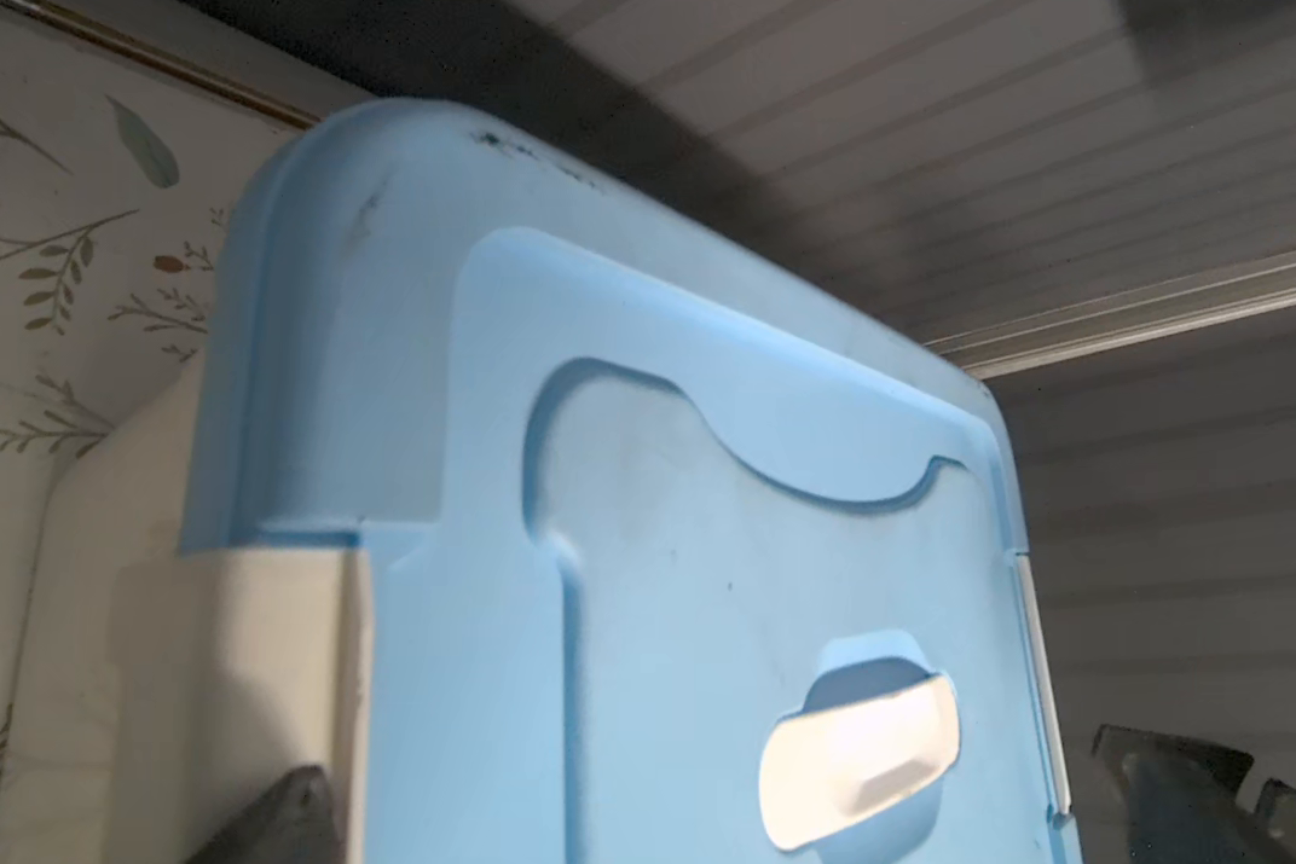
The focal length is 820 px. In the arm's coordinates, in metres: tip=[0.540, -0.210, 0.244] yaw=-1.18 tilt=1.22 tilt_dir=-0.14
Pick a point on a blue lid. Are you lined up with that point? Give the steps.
Blue lid: at (672, 492)
Going straight down, the gripper lands at: (468, 815)
Offset right in the image ≈ 0.041 m
Offset up in the image ≈ 0.055 m
Image right, in the arm's axes = (cos(yaw), sin(yaw)) = (cos(-1.18), sin(-1.18)) = (0.381, -0.925)
Image up, in the arm's axes = (-sin(yaw), cos(yaw)) = (0.925, 0.381)
Move = offset right · image right + offset up · image up = 0.041 · (0.381, -0.925) + 0.055 · (0.925, 0.381) = (0.066, -0.017) m
Goal = tip + move = (0.540, -0.210) + (0.066, -0.017) = (0.606, -0.227) m
Distance to move = √(0.066² + (-0.017)²) = 0.068 m
Lined up (within 0.02 m)? 0.068 ≥ 0.02, so no
